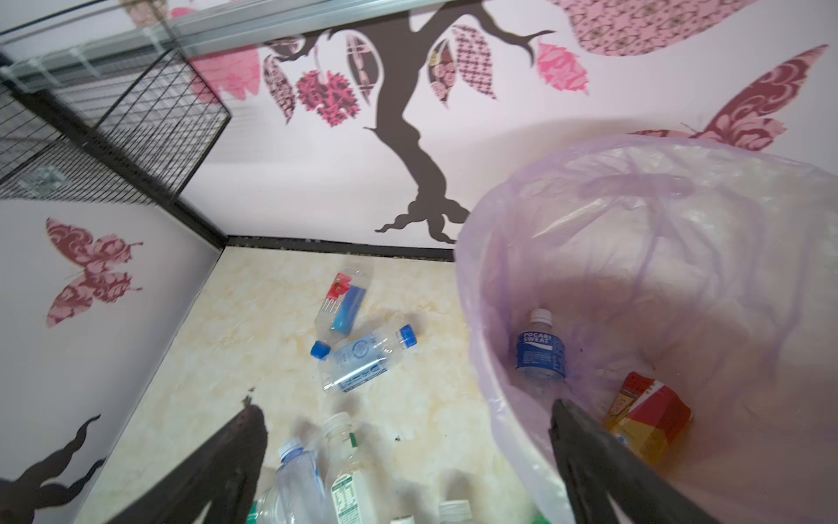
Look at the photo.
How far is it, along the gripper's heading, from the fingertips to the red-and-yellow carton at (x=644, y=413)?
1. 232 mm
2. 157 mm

2

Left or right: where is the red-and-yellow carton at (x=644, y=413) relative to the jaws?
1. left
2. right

2

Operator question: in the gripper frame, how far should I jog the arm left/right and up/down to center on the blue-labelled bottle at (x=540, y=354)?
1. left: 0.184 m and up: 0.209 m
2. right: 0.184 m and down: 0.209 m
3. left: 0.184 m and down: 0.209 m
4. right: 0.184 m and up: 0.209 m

2

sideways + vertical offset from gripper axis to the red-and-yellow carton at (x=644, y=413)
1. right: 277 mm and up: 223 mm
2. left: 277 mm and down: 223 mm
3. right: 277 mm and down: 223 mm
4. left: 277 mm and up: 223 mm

3

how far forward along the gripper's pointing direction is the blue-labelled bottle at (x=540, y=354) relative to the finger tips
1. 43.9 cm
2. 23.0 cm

2

